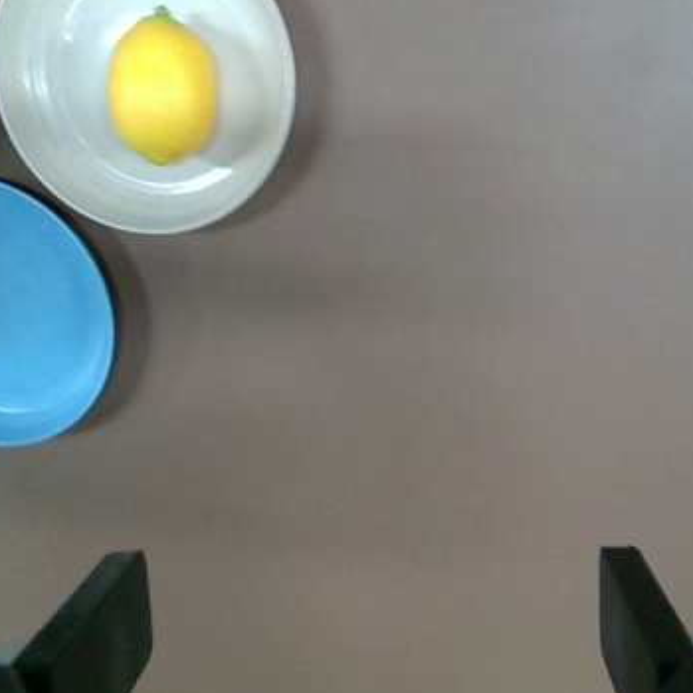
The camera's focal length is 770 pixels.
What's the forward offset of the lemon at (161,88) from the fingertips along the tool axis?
Depth-wise, along the approach, the lemon at (161,88) lies in front of the fingers by 29.8 centimeters.
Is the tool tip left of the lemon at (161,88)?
No
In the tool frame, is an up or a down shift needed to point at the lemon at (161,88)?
To aim directly at the lemon at (161,88), the end effector must shift, in its own frame, up.
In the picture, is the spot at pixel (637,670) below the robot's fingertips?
Yes.
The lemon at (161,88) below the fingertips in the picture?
No.
